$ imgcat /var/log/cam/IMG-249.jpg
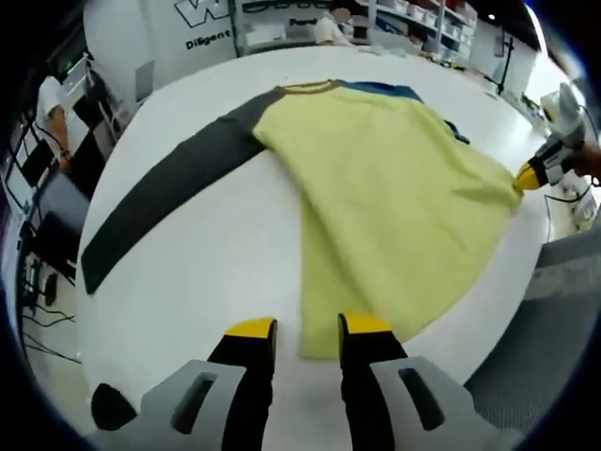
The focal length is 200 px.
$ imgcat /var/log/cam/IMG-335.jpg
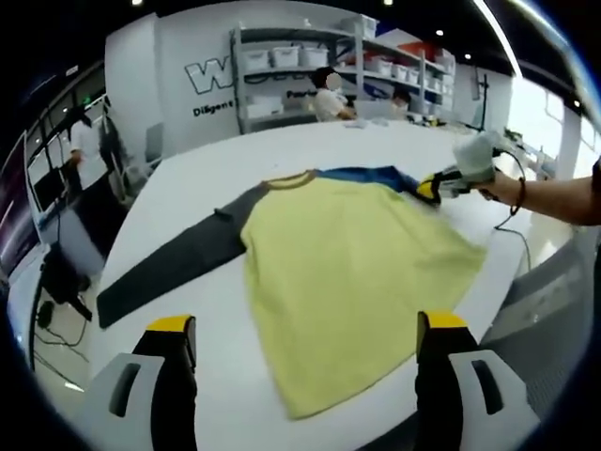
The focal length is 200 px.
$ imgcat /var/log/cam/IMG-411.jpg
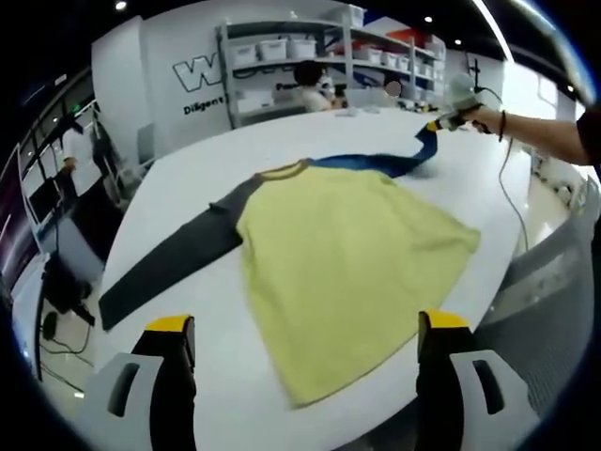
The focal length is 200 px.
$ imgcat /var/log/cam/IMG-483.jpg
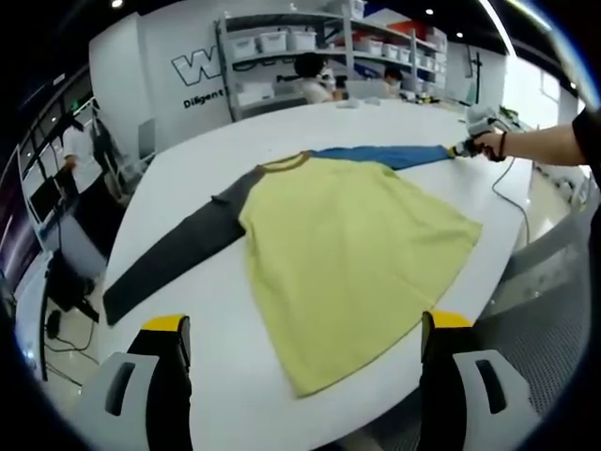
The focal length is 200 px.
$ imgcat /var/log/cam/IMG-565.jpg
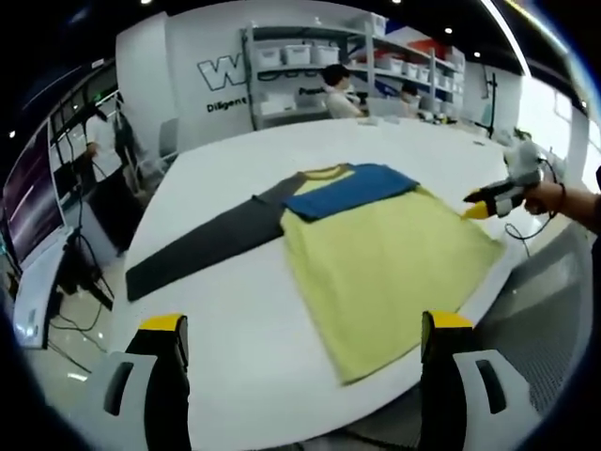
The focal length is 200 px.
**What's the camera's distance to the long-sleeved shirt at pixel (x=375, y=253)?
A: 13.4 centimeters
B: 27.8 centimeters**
B: 27.8 centimeters

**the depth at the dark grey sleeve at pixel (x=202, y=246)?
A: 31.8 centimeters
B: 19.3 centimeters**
A: 31.8 centimeters

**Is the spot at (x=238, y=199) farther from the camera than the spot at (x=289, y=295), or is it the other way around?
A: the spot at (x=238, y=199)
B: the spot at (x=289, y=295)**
A: the spot at (x=238, y=199)

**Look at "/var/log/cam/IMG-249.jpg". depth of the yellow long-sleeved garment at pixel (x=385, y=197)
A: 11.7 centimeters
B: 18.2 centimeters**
B: 18.2 centimeters

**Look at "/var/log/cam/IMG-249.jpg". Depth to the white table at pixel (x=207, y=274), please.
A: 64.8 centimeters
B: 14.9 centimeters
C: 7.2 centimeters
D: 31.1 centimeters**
B: 14.9 centimeters

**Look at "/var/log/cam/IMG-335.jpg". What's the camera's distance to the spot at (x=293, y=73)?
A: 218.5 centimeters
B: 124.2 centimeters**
A: 218.5 centimeters

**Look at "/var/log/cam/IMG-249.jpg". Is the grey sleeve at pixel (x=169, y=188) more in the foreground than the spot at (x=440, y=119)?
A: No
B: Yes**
B: Yes

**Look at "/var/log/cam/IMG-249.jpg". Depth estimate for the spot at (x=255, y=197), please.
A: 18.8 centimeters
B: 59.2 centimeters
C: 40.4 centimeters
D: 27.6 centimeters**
A: 18.8 centimeters

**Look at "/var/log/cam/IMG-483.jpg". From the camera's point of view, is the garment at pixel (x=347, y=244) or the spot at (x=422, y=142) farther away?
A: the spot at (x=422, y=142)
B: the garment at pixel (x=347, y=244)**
A: the spot at (x=422, y=142)

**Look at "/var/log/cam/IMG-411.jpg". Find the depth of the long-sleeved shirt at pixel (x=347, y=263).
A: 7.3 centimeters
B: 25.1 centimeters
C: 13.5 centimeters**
B: 25.1 centimeters

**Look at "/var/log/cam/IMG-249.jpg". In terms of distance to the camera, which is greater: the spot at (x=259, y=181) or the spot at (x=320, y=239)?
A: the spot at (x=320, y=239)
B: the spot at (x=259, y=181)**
B: the spot at (x=259, y=181)

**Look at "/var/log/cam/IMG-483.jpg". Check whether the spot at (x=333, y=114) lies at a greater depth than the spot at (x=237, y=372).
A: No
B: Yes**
B: Yes

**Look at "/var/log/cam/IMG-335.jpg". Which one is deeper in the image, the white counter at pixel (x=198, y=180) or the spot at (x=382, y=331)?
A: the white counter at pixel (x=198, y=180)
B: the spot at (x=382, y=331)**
A: the white counter at pixel (x=198, y=180)

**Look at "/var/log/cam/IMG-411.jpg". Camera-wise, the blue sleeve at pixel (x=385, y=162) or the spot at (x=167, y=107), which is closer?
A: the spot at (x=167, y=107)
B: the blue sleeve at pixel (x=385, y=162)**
B: the blue sleeve at pixel (x=385, y=162)

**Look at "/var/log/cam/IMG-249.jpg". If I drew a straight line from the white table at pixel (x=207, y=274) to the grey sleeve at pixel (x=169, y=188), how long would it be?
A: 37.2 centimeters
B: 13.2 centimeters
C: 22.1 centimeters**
B: 13.2 centimeters

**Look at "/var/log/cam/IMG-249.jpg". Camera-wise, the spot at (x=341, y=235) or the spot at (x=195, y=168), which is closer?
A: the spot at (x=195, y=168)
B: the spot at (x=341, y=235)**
B: the spot at (x=341, y=235)

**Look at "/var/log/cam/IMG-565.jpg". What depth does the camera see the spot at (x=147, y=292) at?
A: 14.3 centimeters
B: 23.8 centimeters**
B: 23.8 centimeters

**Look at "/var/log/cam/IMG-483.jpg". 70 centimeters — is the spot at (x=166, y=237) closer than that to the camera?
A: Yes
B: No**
A: Yes

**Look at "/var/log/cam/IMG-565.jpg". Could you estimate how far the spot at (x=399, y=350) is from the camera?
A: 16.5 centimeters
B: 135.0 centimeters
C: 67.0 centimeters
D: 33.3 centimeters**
A: 16.5 centimeters

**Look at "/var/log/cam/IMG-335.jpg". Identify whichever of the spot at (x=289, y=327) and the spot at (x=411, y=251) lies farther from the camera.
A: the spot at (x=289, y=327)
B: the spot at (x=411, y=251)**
B: the spot at (x=411, y=251)

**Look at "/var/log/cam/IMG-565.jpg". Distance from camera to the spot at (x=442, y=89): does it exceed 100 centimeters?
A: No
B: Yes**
B: Yes

